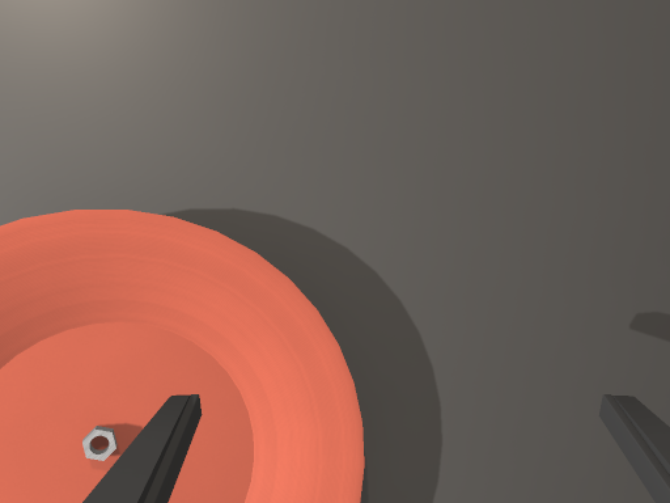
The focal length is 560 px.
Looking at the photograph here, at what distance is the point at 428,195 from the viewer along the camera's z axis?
240 millimetres

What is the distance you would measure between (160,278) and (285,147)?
0.233 ft

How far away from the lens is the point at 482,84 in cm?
25.1

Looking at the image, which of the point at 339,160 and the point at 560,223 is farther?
the point at 560,223

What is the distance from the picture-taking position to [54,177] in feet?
0.639

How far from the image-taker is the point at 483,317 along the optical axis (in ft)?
0.806

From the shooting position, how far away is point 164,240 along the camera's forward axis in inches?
7.42

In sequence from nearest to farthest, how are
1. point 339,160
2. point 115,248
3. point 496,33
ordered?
point 115,248 → point 339,160 → point 496,33

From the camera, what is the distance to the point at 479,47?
0.251 m

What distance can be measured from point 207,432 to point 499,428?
127mm

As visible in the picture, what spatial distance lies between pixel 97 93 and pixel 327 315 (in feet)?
0.389

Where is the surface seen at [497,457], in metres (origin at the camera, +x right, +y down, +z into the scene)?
(0.072, 0.090, 0.245)

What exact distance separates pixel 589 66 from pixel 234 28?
0.560 ft

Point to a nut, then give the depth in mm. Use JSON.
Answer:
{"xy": [96, 452], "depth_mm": 188}

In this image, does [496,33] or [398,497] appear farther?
[496,33]

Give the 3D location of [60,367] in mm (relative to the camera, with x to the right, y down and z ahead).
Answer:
(-93, 39, 189)

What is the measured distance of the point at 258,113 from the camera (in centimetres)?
21.8

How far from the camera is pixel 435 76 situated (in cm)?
24.3

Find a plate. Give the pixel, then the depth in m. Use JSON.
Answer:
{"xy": [155, 337], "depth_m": 0.199}
